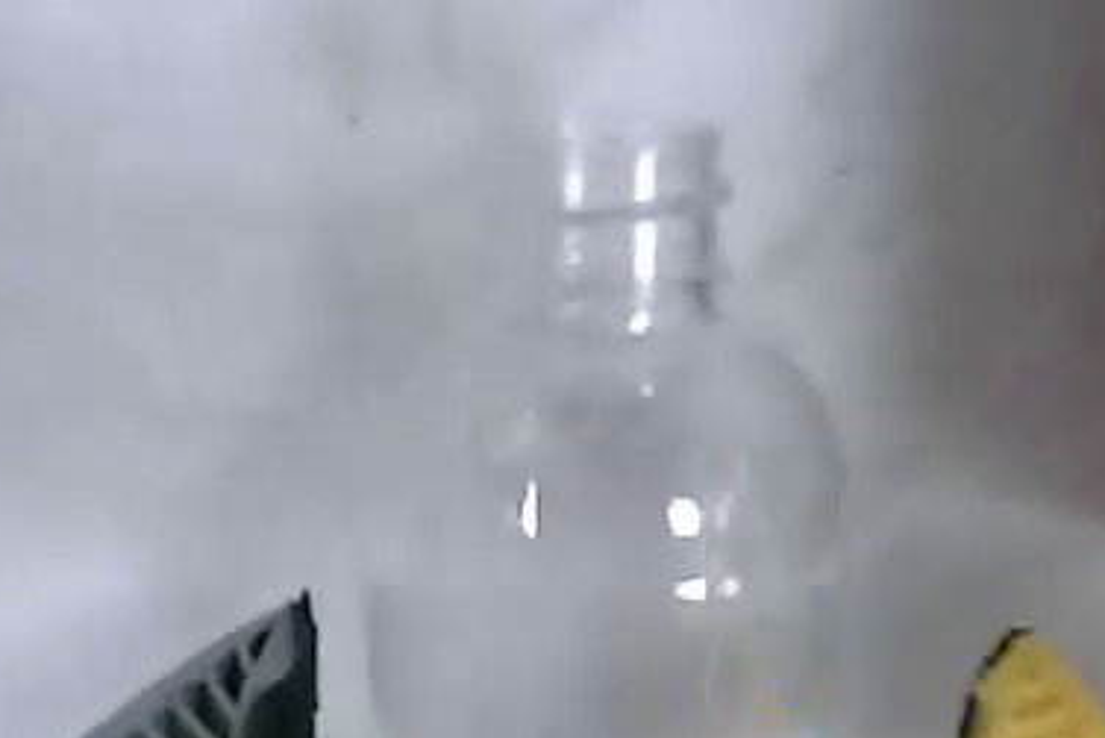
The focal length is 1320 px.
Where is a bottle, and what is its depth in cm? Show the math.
Position in the image: (589, 636)
Opposite edges: (368, 615), (806, 664)
Size in pixels = √((806 − 368)² + (664 − 615)²) = 441 px
Physical size ≈ 4.6 cm
Distance from the camera = focal length × physical size ÷ size in pixels = 1320 × 4.6 ÷ 441 = 13.8 cm
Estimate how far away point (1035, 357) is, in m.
0.133
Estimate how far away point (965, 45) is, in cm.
12.3
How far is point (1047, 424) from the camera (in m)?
0.135
